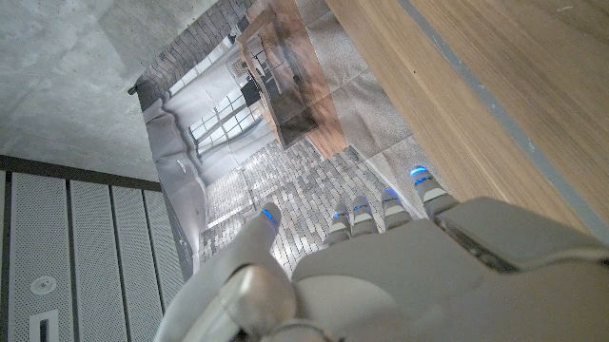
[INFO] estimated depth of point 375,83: 22.8 in
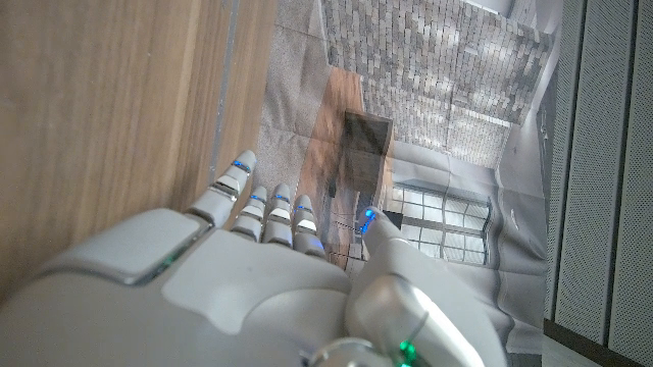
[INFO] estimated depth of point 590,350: 41.0 in
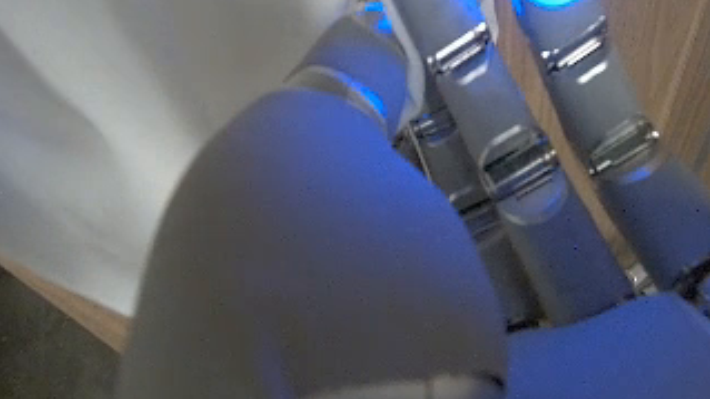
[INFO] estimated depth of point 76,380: 42.9 in
